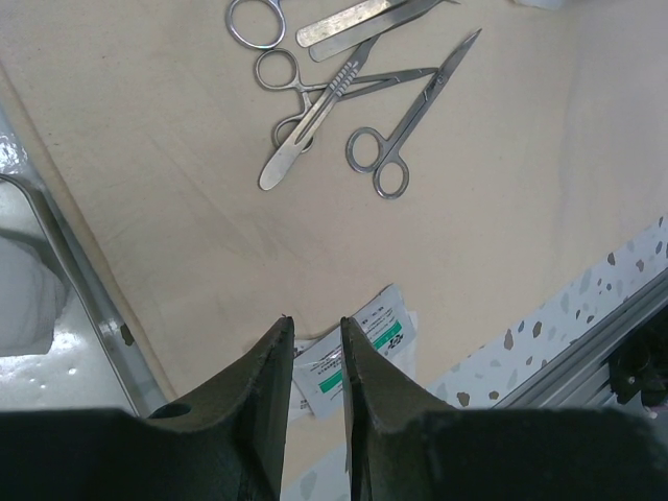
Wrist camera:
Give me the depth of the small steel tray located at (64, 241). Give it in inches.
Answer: The camera is 7.5 inches from the small steel tray located at (64, 241).
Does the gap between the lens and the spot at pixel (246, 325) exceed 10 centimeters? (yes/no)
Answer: yes
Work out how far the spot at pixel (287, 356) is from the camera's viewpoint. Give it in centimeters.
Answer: It's roughly 14.3 centimeters from the lens.
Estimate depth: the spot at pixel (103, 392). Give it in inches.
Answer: Roughly 8.3 inches from the viewpoint.
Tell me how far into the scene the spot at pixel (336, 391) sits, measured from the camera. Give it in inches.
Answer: Close to 10.4 inches.
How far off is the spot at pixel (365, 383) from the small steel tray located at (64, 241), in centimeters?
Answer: That's roughly 17.4 centimeters.
